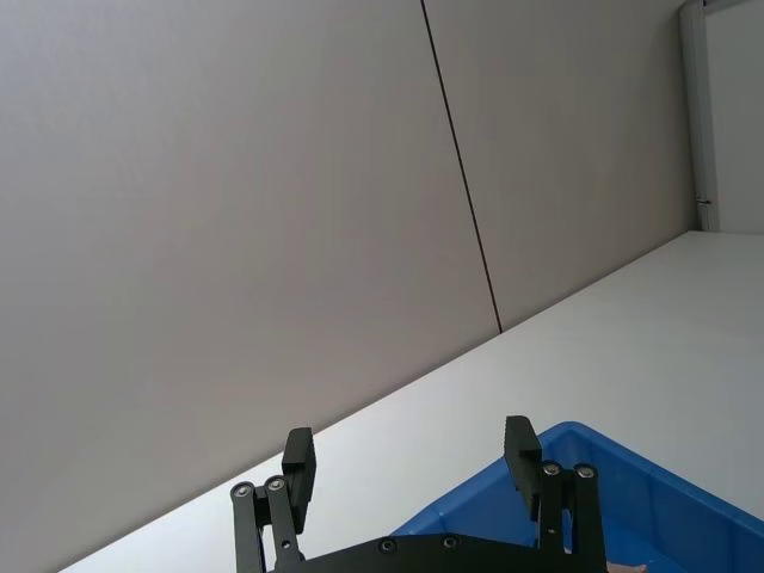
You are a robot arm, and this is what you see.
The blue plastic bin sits two hundred ninety-five millimetres from the camera.
